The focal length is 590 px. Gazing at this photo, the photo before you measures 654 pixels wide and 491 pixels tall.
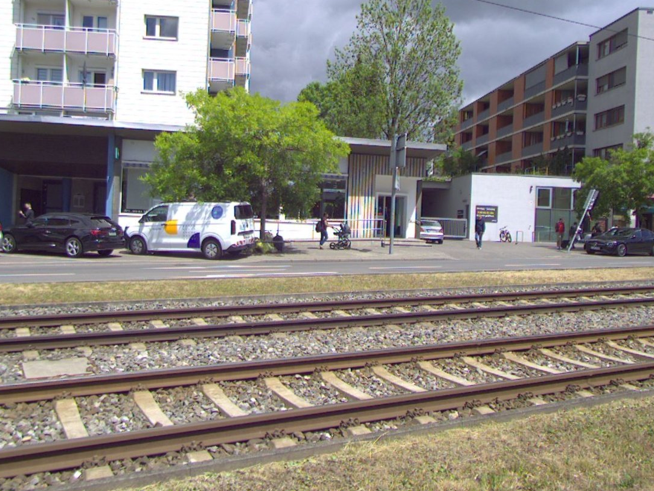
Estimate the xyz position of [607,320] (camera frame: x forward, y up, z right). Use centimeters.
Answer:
(986, -111, 436)

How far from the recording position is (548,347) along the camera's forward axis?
800cm

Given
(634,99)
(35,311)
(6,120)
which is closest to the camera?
(35,311)

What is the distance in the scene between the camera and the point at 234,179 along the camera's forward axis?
22.6 meters

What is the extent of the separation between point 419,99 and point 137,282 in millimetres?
38448

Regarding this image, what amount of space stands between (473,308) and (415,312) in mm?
1259

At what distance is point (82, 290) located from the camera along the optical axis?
32.7ft

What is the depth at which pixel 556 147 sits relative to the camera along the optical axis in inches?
2030

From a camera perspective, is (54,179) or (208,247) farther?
(54,179)

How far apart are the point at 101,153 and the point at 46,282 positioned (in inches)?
707

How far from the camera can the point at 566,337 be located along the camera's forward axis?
27.6 ft

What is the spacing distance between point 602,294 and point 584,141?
136ft

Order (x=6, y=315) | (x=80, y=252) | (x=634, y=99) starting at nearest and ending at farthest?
1. (x=6, y=315)
2. (x=80, y=252)
3. (x=634, y=99)

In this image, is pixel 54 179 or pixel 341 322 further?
pixel 54 179

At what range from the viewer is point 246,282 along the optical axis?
11884mm

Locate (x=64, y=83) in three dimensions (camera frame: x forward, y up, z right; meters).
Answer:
(28.76, 7.89, -13.34)

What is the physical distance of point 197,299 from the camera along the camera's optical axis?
10.1 m

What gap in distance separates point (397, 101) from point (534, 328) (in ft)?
136

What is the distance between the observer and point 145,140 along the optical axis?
1078 inches

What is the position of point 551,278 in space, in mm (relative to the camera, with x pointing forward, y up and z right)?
(15164, -748, 5434)

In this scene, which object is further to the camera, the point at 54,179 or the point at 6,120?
the point at 54,179

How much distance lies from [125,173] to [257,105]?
1216 centimetres

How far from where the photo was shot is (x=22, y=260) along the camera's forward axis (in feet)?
55.6
